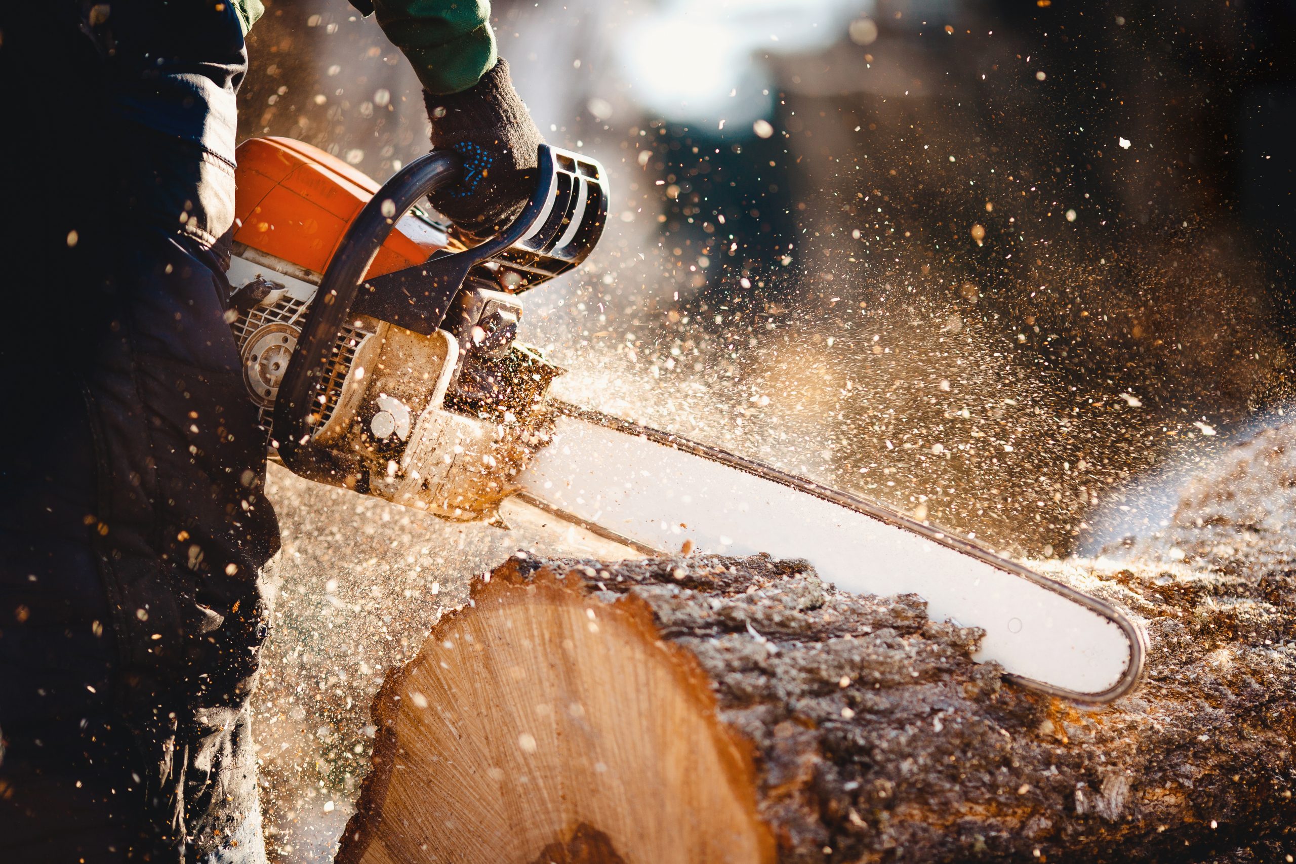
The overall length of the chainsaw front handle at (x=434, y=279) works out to 25.1 centimeters.
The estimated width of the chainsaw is 25.1 centimeters.
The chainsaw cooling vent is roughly 8.8 centimeters across.
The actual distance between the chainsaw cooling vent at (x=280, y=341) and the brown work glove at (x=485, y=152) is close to 18.8 centimeters.
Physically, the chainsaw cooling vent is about 12.5 centimeters in length.
